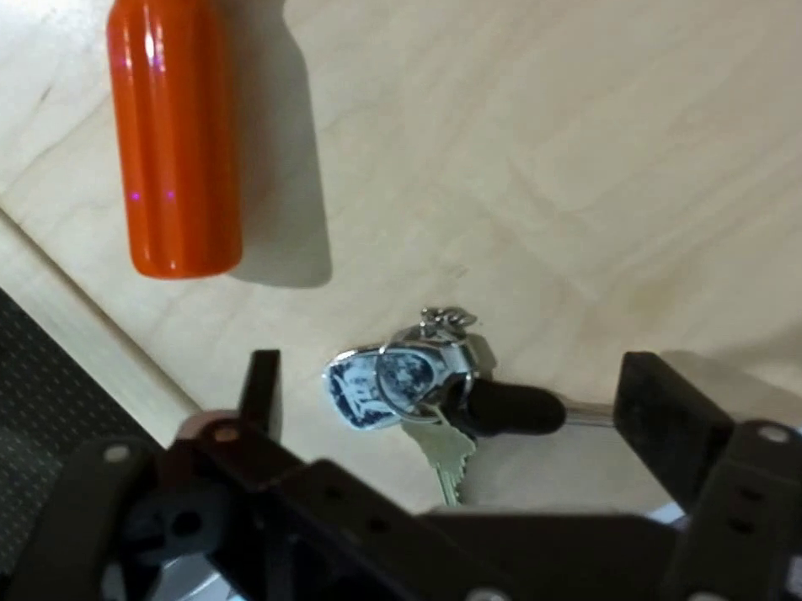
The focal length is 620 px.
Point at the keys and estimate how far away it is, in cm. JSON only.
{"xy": [418, 383], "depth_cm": 17.8}
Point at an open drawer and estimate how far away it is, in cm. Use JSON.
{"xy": [599, 206], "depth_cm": 16.3}
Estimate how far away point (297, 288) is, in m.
0.180
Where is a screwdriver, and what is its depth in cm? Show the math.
Location: (178, 146)
Edge pixels: (117, 140), (236, 129)
Apparent size = √((236 − 117)² + (140 − 129)²) = 120 px
Real size ≈ 2.8 cm
Distance = focal length × real size ÷ apparent size = 620 × 2.8 ÷ 120 = 14.5 cm
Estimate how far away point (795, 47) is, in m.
0.147
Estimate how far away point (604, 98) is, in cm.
15.5
